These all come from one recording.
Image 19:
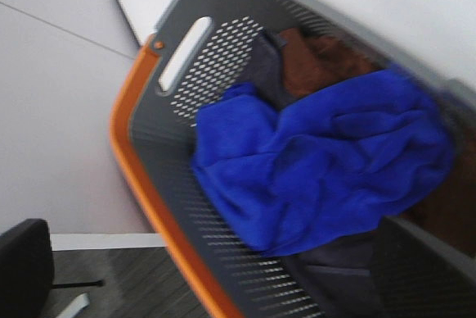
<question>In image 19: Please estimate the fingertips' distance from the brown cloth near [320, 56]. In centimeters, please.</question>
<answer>40.8</answer>
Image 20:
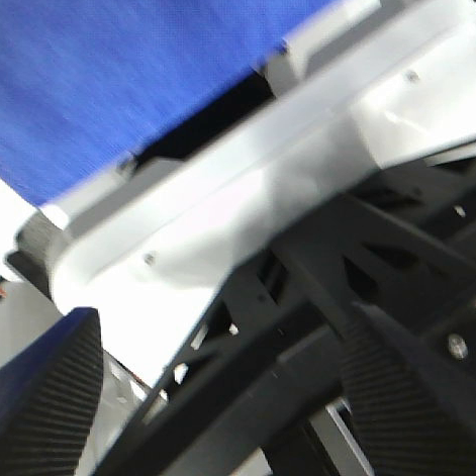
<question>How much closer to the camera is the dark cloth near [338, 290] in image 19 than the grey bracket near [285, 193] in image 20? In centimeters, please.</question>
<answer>7.0</answer>
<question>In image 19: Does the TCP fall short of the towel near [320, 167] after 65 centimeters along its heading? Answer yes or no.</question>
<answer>no</answer>
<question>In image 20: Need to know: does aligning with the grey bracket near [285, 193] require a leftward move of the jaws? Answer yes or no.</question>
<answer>no</answer>
